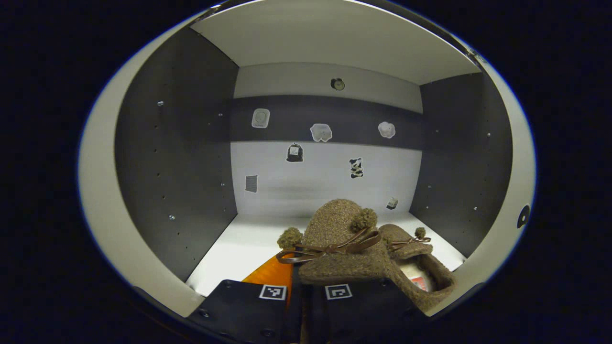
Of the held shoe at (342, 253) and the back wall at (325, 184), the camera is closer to the held shoe.
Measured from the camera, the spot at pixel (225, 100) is 24.6 centimetres away.
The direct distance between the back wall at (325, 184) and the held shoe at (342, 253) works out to 24.6 centimetres.
